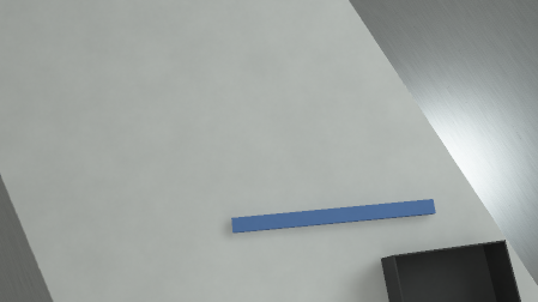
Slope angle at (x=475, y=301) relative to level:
0°
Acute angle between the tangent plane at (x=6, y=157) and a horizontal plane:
0°
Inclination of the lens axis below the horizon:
74°
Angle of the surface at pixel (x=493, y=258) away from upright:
0°
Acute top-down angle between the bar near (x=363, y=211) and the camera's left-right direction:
6°
